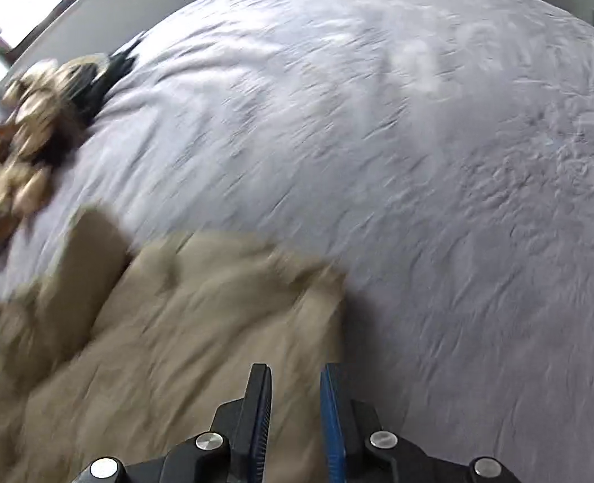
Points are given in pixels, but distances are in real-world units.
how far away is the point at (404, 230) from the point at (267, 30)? about 459 mm
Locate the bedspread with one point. (527, 184)
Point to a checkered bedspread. This photo doesn't show any checkered bedspread.
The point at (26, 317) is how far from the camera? about 272 mm
